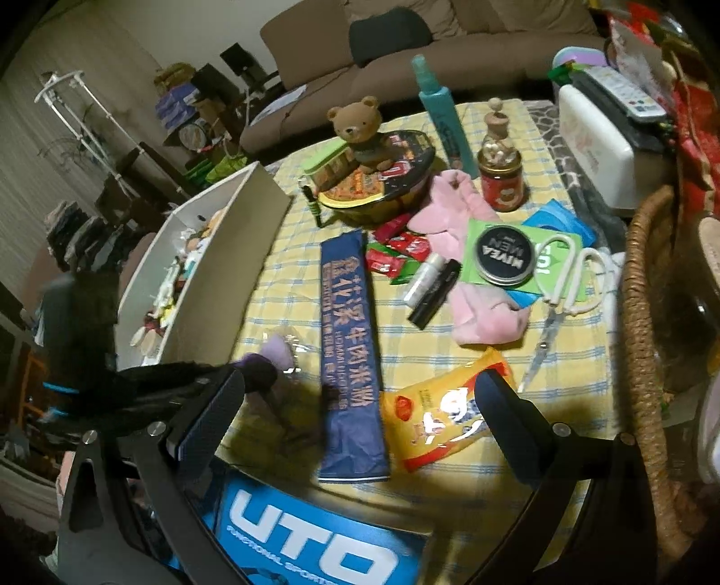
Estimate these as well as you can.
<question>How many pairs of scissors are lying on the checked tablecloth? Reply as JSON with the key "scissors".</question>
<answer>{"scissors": 1}</answer>
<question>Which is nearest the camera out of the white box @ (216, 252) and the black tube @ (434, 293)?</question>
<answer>the black tube</answer>
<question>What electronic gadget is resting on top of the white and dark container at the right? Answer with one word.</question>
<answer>Remote</answer>
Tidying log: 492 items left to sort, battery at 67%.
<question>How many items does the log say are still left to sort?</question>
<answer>492 items</answer>
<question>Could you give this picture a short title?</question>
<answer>Cluttered Table in a Living Room</answer>
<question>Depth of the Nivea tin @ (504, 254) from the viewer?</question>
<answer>~215 millimeters</answer>
